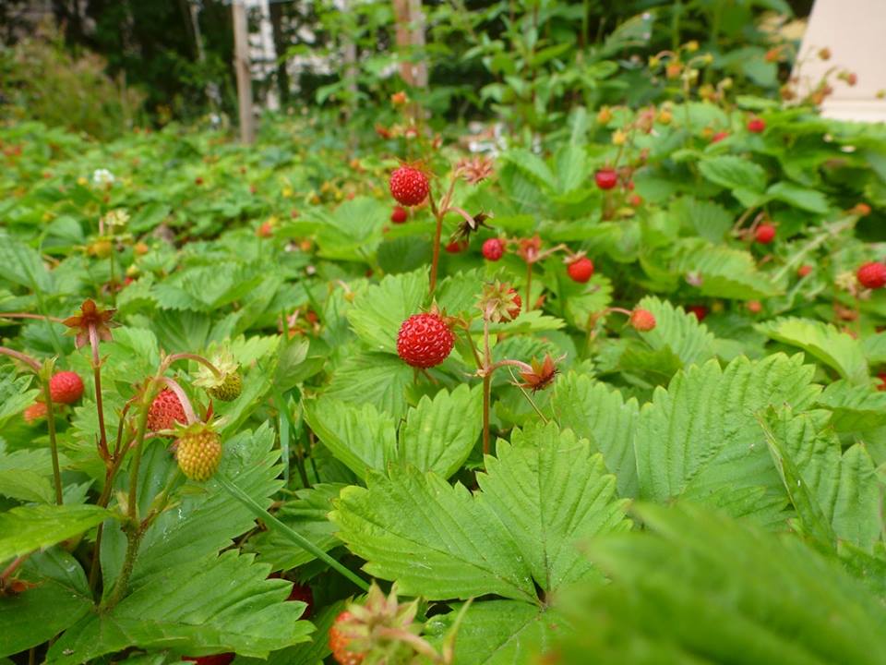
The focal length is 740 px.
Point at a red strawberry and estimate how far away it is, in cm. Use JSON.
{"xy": [425, 340], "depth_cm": 18.7}
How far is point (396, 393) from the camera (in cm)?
22.7
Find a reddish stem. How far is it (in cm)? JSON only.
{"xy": [99, 392], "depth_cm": 16.6}
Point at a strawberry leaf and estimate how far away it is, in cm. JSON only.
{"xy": [715, 428], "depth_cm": 18.6}
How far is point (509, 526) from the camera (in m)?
0.163
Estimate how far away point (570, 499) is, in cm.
16.3
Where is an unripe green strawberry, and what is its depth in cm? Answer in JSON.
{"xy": [198, 452], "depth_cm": 14.6}
